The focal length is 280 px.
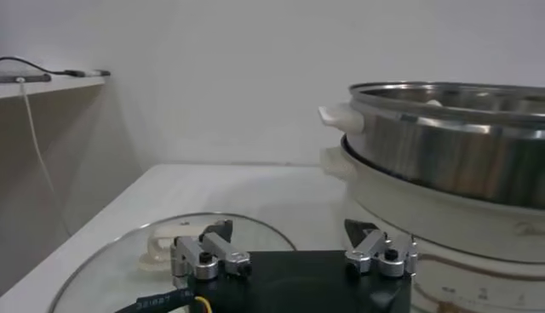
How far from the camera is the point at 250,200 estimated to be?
20.84 inches

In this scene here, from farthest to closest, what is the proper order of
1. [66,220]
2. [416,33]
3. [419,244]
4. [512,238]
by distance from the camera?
[66,220], [416,33], [419,244], [512,238]

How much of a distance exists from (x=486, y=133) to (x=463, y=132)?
0.015 meters

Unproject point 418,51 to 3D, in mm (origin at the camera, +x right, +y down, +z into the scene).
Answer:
(308, -232, 597)

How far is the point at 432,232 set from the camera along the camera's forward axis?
266mm

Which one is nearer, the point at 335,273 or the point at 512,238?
the point at 335,273

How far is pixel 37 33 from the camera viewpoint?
0.604m

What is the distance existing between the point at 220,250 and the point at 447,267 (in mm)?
224

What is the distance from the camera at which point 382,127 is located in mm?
277

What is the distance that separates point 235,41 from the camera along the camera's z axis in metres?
0.601

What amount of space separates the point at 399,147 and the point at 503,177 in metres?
0.082

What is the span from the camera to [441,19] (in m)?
0.574

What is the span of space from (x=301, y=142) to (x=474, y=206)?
0.460 m

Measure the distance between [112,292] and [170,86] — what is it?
45.3 cm

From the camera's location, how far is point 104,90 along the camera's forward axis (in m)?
0.643

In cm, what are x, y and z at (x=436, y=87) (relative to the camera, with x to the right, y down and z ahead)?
(26.0, -11.6, 44.8)

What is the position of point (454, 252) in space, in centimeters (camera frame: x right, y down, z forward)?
(16.9, 8.8, 26.1)

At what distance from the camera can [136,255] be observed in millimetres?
378

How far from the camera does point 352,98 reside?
330 mm

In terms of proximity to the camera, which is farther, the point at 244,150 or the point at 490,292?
the point at 244,150

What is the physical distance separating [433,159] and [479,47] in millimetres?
516

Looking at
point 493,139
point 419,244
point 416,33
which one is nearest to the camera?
point 493,139
